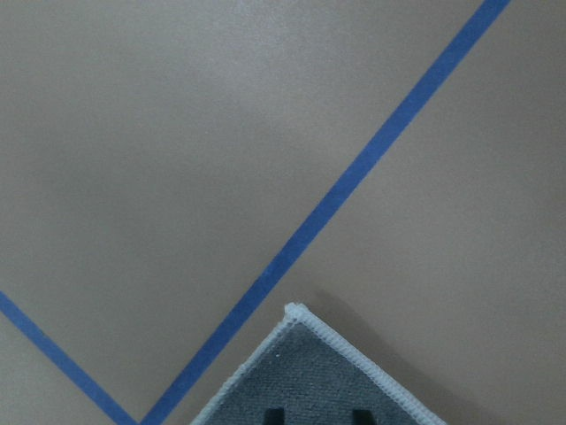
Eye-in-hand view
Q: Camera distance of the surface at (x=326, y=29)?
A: 22.1 cm
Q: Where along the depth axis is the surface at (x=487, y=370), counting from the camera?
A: 20.6 cm
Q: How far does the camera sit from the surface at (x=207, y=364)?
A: 23.1 cm
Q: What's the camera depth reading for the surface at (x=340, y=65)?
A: 21.9 cm
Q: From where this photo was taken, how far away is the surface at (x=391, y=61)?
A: 21.5 cm
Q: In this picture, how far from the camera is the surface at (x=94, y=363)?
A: 24.4 cm
